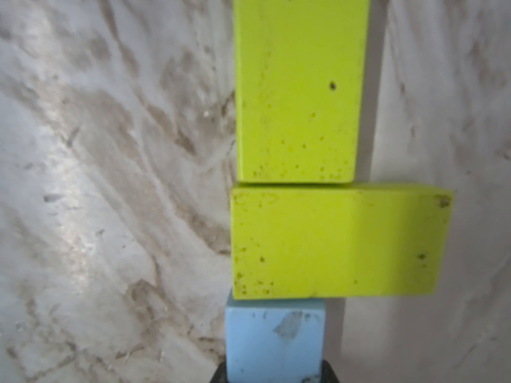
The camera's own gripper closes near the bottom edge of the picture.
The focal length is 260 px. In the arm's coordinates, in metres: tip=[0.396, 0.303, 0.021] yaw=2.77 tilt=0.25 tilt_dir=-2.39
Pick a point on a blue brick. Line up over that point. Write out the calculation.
Blue brick: pixel (274, 351)
Going straight down, the gripper lands at: (276, 376)
Offset right in the picture ≈ -0.002 m
Offset up in the picture ≈ 0.021 m
Picture right, in the arm's axes = (cos(yaw), sin(yaw)) = (cos(2.77), sin(2.77)) = (-0.932, 0.363)
Picture up, in the arm's axes = (-sin(yaw), cos(yaw)) = (-0.363, -0.932)
Move = offset right × picture right + offset up × picture up = -0.002 × (-0.932, 0.363) + 0.021 × (-0.363, -0.932) = (-0.006, -0.020) m
New position = tip + move = (0.396, 0.303) + (-0.006, -0.020) = (0.390, 0.283) m
Distance to move = √((-0.006)² + (-0.020)²) = 0.021 m
Lined up before moving (within 0.02 m)? 0.021 ≥ 0.02, so no
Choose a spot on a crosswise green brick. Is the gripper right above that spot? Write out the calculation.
Crosswise green brick: pixel (339, 242)
Going straight down, the gripper lands at: (276, 376)
Offset right in the picture ≈ 0.015 m
Offset up in the picture ≈ 0.051 m
Picture right, in the arm's axes = (cos(yaw), sin(yaw)) = (cos(2.77), sin(2.77)) = (-0.932, 0.363)
Picture up, in the arm's axes = (-sin(yaw), cos(yaw)) = (-0.363, -0.932)
Move = offset right × picture right + offset up × picture up = 0.015 × (-0.932, 0.363) + 0.051 × (-0.363, -0.932) = (-0.032, -0.042) m
New position = tip + move = (0.396, 0.303) + (-0.032, -0.042) = (0.364, 0.261) m
Distance to move = √((-0.032)² + (-0.042)²) = 0.053 m
Lined up (within 0.02 m)? 0.053 ≥ 0.02, so no
